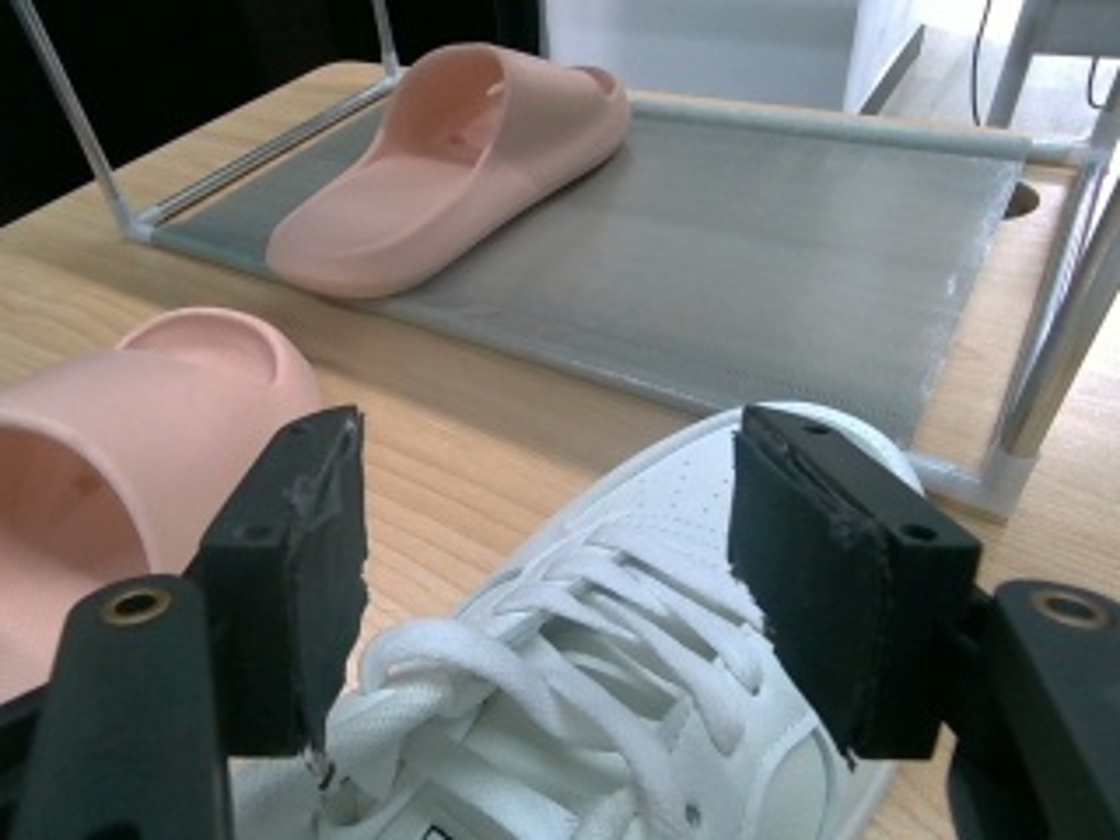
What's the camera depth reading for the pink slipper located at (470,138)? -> 0.433 meters.
